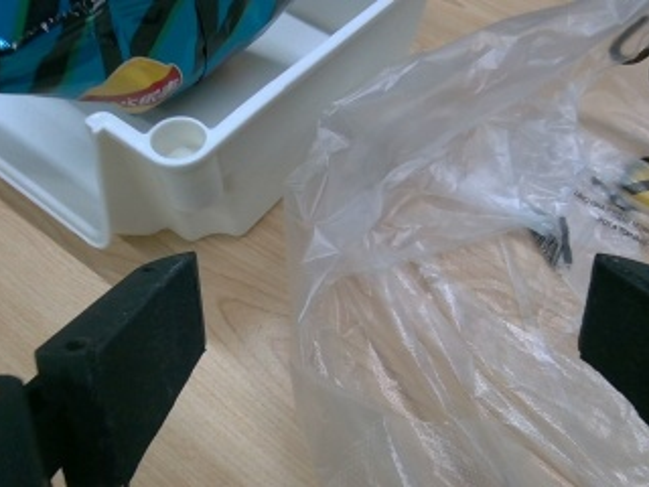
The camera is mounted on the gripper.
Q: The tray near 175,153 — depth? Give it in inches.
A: Around 5.2 inches.
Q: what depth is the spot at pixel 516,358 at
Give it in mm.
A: 181 millimetres from the camera.
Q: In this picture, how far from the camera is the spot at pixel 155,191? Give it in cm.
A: About 15.0 centimetres.
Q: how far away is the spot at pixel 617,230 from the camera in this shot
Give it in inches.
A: I'd say 8.5 inches.
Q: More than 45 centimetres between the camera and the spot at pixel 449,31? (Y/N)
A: N
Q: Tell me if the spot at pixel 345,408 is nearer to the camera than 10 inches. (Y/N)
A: Y
